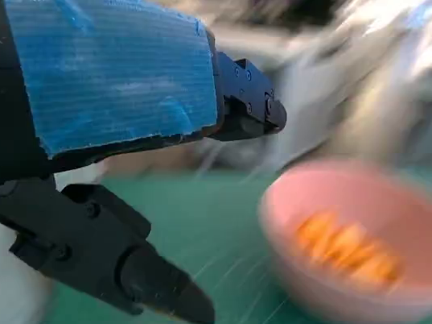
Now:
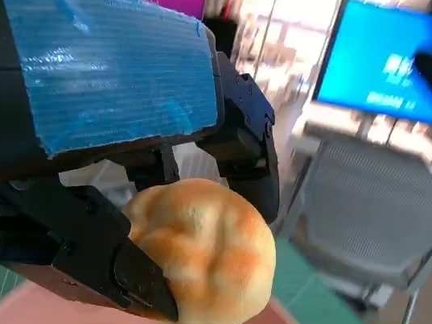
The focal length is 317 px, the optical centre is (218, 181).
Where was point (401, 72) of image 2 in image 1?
out of view
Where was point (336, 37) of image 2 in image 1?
out of view
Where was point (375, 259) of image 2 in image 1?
out of view
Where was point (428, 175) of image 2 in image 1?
out of view
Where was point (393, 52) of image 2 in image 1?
out of view
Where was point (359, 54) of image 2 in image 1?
out of view
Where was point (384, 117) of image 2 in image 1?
out of view
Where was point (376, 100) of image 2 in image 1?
out of view
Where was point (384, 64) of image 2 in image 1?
out of view
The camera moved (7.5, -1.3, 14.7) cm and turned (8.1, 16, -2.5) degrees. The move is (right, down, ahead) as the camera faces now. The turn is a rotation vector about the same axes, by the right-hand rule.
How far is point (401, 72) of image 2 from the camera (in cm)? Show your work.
In image 1: out of view, so can't triangulate
Estimated depth ≈ 109.1 cm
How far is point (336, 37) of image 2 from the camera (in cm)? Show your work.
In image 1: out of view, so can't triangulate
Estimated depth ≈ 106.3 cm
